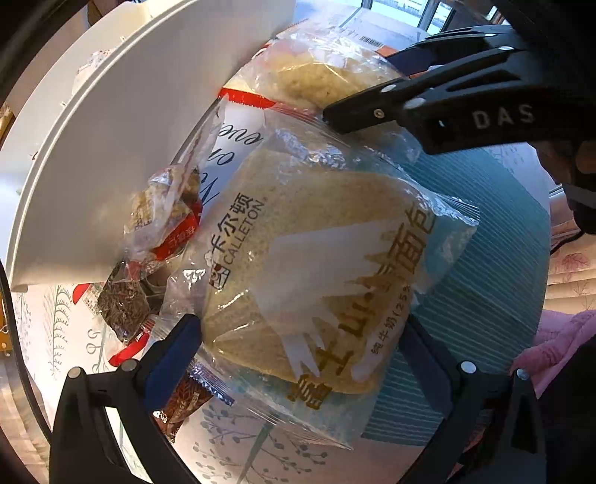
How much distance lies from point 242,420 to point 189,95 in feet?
0.787

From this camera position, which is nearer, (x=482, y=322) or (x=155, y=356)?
(x=155, y=356)

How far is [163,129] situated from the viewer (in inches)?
5.06

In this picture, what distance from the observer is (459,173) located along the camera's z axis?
0.150 meters

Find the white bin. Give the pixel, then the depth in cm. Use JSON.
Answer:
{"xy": [112, 149], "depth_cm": 9.2}

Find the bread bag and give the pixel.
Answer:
(309, 268)

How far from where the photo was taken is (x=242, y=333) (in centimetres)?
9.7

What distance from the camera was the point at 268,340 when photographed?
0.095m

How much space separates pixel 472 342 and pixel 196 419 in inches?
8.34

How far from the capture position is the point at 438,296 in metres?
0.134

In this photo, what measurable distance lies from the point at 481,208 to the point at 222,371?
219 millimetres

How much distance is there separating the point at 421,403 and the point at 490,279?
4.30 inches

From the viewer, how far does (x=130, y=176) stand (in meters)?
0.120

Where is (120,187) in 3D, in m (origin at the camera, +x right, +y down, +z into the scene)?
(-0.117, -0.043, 0.115)

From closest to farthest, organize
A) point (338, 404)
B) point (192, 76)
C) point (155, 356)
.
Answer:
point (155, 356), point (338, 404), point (192, 76)

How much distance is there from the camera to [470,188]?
147 millimetres

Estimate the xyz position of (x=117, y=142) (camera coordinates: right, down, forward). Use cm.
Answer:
(-10.7, -6.6, 9.4)

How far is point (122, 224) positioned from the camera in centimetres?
13.2

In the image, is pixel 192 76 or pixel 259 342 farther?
pixel 192 76
